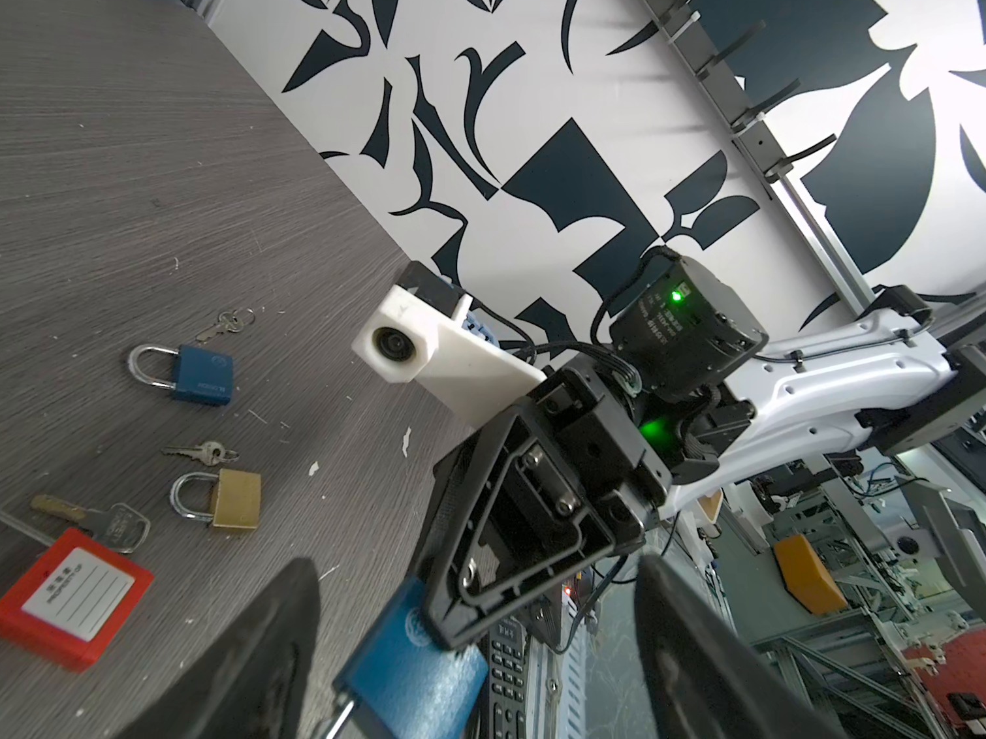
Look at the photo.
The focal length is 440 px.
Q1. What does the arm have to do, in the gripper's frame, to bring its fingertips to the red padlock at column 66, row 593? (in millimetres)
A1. left: 180 mm / down: 97 mm / forward: 68 mm

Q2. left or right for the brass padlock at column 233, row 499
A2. left

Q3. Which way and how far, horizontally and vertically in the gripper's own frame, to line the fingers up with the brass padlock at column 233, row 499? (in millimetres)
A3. left: 150 mm / down: 125 mm

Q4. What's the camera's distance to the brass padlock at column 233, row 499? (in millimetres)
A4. 279 mm

